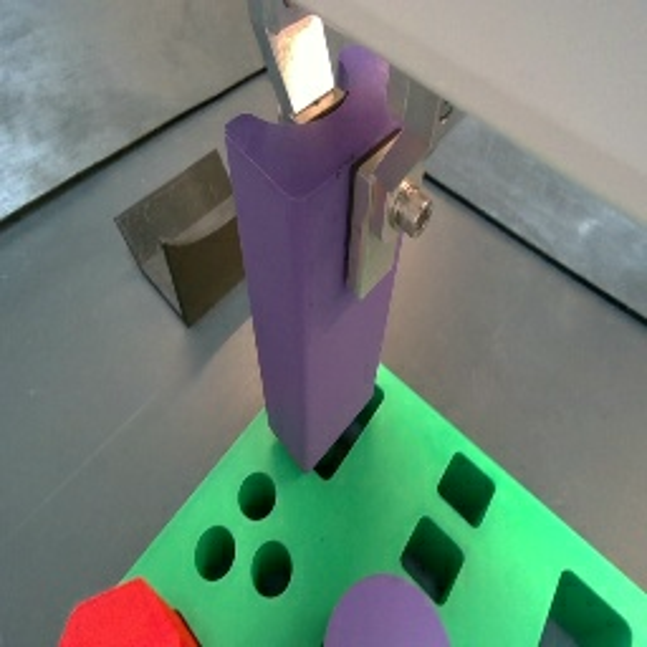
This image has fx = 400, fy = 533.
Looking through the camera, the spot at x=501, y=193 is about 0.412 m away.
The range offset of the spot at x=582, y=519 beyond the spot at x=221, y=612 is 0.073 m.
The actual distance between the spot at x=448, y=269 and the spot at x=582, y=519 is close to 0.193 m.
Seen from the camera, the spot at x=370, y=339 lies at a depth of 0.207 m.
